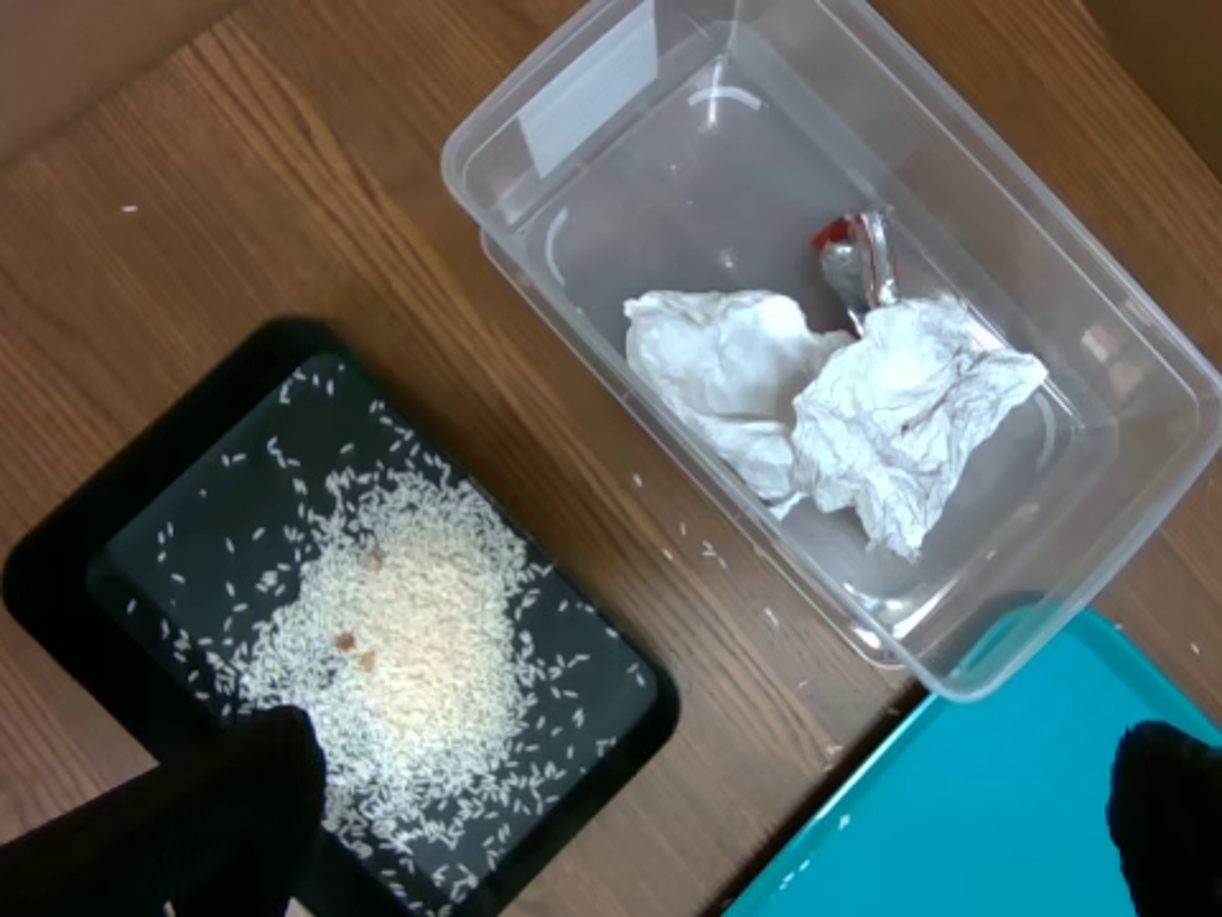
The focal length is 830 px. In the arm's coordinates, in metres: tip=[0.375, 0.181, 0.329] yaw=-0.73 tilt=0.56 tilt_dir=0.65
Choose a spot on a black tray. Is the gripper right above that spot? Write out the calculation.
Black tray: pixel (120, 571)
Where the gripper would land: (640, 583)
Error right in the image ≈ -0.251 m
Error up in the image ≈ 0.003 m
Image right, in the arm's axes = (cos(yaw), sin(yaw)) = (cos(-0.73), sin(-0.73)) = (0.745, -0.667)
Image up, in the arm's axes = (-sin(yaw), cos(yaw)) = (0.667, 0.745)
Move = error right · image right + error up · image up = -0.251 · (0.745, -0.667) + 0.003 · (0.667, 0.745) = (-0.185, 0.170) m
Goal = tip + move = (0.375, 0.181) + (-0.185, 0.170) = (0.190, 0.351) m
Length of the move = √((-0.185)² + 0.170²) = 0.251 m
Lined up (within 0.02 m)? 0.251 ≥ 0.02, so no
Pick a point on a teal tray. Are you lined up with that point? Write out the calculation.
Teal tray: pixel (958, 829)
Where the gripper would land: (640, 583)
Error right in the image ≈ 0.169 m
Error up in the image ≈ -0.127 m
Image right, in the arm's axes = (cos(yaw), sin(yaw)) = (cos(-0.73), sin(-0.73)) = (0.745, -0.667)
Image up, in the arm's axes = (-sin(yaw), cos(yaw)) = (0.667, 0.745)
Move = error right · image right + error up · image up = 0.169 · (0.745, -0.667) + (-0.127) · (0.667, 0.745) = (0.041, -0.207) m
Goal = tip + move = (0.375, 0.181) + (0.041, -0.207) = (0.416, -0.026) m
Length of the move = √(0.041² + (-0.207)²) = 0.211 m
Lined up (within 0.02 m)? 0.211 ≥ 0.02, so no
